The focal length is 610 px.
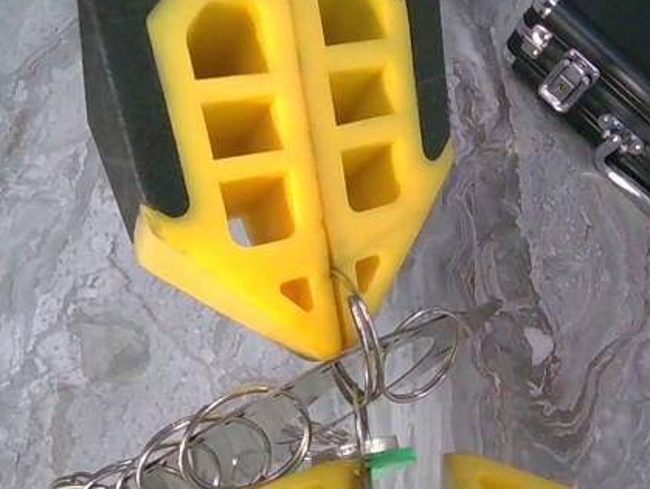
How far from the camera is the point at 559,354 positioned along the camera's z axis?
1.080ft

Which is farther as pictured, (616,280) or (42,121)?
(616,280)

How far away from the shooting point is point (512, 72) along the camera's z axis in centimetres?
43.0

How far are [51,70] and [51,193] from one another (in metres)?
0.075

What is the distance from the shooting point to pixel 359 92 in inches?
3.89

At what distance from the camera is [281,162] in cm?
9.0

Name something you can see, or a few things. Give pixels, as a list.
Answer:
- green key (391, 458)

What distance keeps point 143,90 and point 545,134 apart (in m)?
0.377

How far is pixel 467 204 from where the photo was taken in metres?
0.363

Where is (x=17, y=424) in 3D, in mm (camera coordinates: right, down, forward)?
(-122, 72, 254)

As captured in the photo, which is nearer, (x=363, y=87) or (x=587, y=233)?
(x=363, y=87)

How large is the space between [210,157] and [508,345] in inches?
10.78

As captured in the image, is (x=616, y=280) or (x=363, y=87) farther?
(x=616, y=280)

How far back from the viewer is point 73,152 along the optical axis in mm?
317

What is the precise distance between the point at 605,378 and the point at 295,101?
30.7 cm

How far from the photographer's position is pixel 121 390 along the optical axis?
0.269 metres

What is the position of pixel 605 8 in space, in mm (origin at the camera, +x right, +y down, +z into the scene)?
(185, -156, 382)

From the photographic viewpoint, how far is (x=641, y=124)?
369 mm
